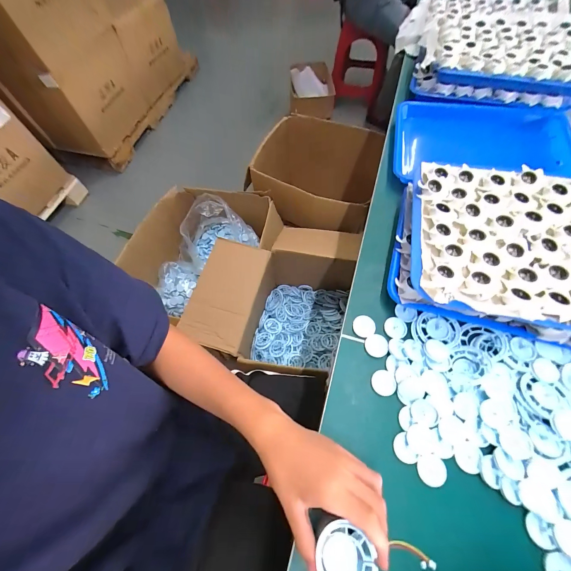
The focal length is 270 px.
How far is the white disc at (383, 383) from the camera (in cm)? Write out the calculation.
Edges: (384, 369), (384, 396)
True size ≈ 3.6 cm
Apparent size = 396 - 369 = 27 px
Depth = focal length × true size / apparent size = 270 × 3.6 / 27 = 36.0 cm
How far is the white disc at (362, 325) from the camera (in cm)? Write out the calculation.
Edges: (364, 315), (364, 339)
True size ≈ 3.5 cm
Apparent size = 339 - 315 = 24 px
Depth = focal length × true size / apparent size = 270 × 3.5 / 24 = 39.4 cm
